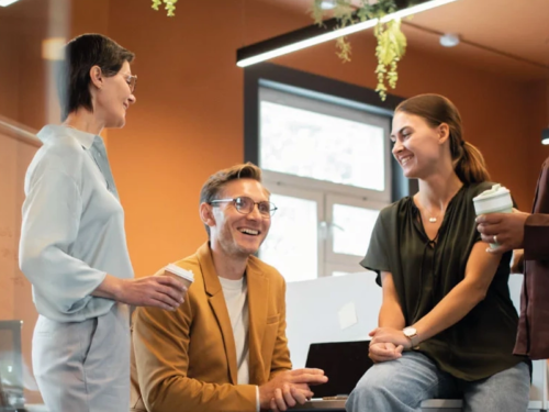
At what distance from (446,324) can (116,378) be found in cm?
94

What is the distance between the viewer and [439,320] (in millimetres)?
2228

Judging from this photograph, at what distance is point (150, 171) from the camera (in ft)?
18.2

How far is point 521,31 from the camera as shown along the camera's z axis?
23.1 ft

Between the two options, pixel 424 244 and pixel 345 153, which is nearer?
pixel 424 244

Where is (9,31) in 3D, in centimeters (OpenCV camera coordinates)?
(-23, -15, 73)

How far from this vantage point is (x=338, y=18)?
4784 millimetres

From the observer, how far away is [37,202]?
1392 millimetres

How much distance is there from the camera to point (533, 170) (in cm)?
817

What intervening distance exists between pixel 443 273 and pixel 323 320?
1.21 metres

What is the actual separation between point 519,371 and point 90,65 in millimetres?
1303

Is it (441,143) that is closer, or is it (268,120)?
(441,143)

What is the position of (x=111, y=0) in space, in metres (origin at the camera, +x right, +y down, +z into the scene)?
(-1.04, -1.31, 5.44)

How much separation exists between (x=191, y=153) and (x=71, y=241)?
13.7 feet

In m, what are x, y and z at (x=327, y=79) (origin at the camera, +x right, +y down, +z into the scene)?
(0.42, -1.00, 6.74)

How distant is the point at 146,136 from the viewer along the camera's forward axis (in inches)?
219

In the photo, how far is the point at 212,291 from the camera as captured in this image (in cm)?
255

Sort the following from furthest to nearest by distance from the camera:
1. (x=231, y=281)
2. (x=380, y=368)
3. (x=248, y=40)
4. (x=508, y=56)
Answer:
(x=508, y=56), (x=248, y=40), (x=231, y=281), (x=380, y=368)

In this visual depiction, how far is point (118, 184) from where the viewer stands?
5390mm

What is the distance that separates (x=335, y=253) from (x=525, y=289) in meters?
5.07

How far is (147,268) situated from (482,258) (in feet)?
11.3

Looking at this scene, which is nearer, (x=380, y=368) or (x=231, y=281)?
(x=380, y=368)

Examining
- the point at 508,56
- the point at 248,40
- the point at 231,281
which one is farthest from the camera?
the point at 508,56
